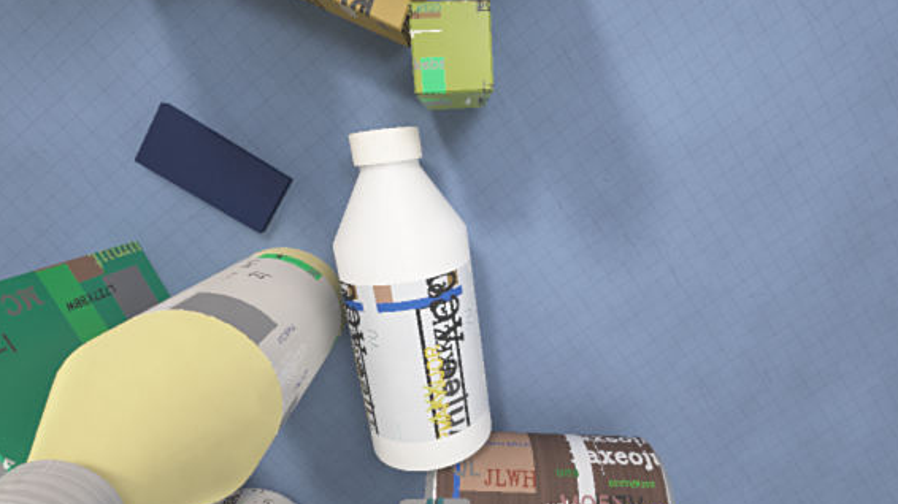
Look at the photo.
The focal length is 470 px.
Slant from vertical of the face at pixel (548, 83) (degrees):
90
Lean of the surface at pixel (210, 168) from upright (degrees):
90
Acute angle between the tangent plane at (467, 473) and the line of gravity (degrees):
32
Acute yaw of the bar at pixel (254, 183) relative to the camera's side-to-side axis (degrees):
32
